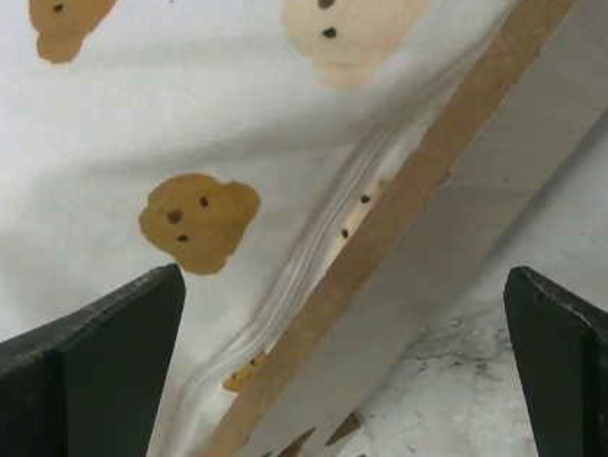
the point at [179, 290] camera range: 15.3 centimeters
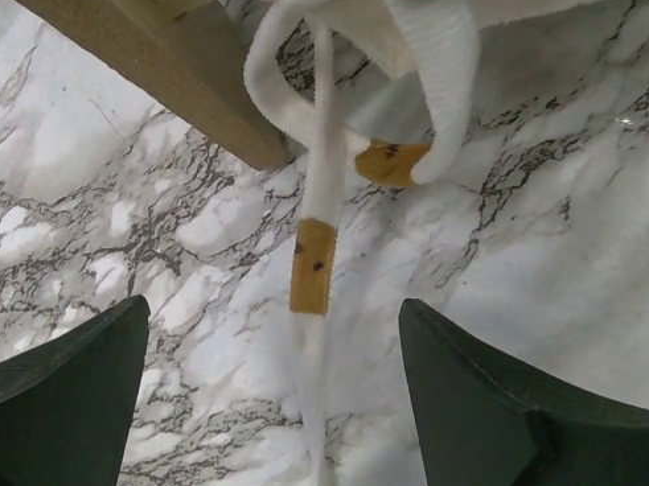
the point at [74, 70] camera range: 23.7 centimeters
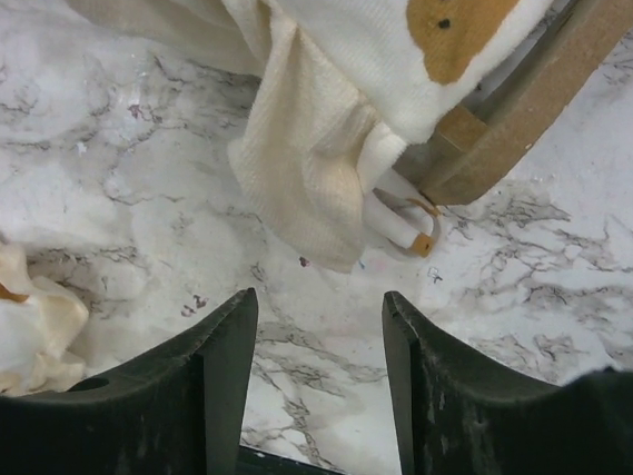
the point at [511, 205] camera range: 27.2 centimeters
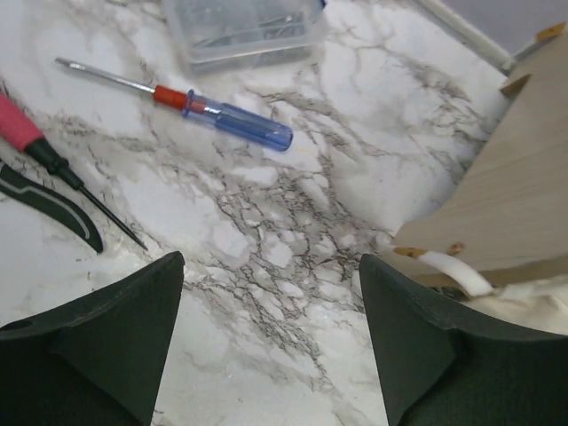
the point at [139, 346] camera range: 10.4 centimeters
